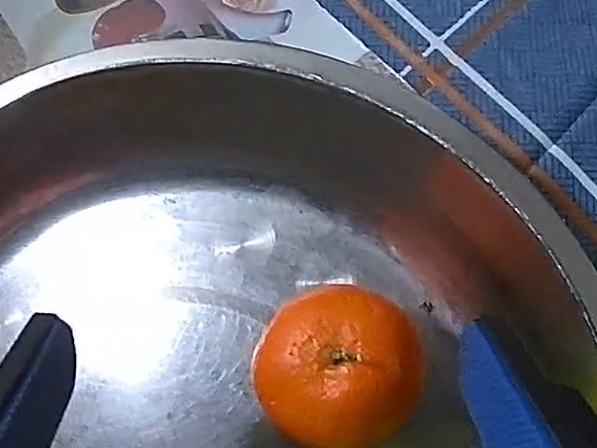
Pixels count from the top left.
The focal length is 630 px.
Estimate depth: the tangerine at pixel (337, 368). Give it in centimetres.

It's about 12.9 centimetres away.

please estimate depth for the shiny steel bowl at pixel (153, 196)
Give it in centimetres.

18.4 centimetres from the camera.

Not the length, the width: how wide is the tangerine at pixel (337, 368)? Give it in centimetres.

It measures about 3.9 centimetres.

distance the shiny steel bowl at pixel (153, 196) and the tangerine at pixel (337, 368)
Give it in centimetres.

Roughly 8.0 centimetres in a straight line.

